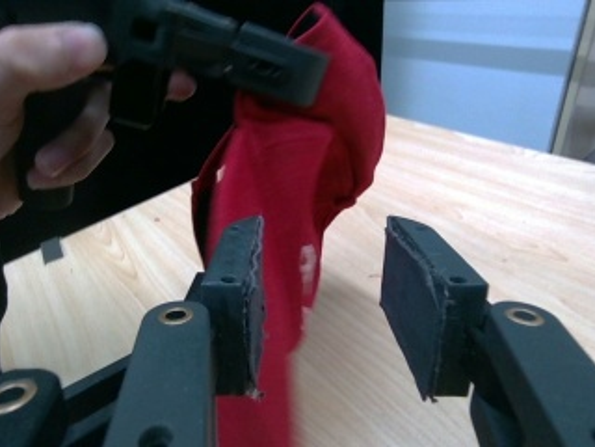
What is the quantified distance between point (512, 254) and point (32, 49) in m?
0.370

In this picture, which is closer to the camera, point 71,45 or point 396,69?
point 71,45

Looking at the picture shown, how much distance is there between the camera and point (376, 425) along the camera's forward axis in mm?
247

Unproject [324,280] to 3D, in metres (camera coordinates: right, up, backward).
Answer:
(0.024, -0.050, -0.358)

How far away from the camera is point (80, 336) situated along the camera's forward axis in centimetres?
33.9

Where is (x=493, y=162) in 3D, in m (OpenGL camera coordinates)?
(0.238, 0.073, -0.494)

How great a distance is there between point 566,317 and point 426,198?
0.187 m

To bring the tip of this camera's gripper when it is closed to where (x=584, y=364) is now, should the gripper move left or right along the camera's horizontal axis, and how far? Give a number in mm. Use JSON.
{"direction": "right", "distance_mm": 34}

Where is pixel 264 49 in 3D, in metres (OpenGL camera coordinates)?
(-0.013, 0.067, -0.156)

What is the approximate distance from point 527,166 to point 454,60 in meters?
1.154

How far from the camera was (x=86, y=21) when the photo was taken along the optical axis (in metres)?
0.137

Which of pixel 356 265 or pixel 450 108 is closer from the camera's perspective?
pixel 356 265

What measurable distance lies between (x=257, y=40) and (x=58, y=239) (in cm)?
42.1

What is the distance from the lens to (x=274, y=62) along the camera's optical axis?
0.158 meters

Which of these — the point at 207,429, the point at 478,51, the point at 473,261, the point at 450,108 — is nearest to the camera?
the point at 207,429

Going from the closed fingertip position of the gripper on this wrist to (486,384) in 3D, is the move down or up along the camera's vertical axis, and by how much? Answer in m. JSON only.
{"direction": "down", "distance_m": 0.019}

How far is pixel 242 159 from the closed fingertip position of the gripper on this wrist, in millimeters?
75

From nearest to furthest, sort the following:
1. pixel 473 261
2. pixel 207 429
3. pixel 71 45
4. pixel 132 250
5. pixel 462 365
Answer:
1. pixel 207 429
2. pixel 462 365
3. pixel 71 45
4. pixel 473 261
5. pixel 132 250

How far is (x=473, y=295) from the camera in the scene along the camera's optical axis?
2.87 inches

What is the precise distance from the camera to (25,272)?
16.64 inches

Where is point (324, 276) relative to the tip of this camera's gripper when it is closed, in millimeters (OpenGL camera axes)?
(18, -39, -250)

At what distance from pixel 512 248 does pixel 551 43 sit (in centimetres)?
117.1

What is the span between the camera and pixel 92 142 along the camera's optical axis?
17.5cm

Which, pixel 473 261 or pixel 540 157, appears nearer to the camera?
pixel 473 261

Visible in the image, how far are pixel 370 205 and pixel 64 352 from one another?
12.83 inches

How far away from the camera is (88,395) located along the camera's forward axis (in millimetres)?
62

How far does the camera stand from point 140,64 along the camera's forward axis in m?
0.146
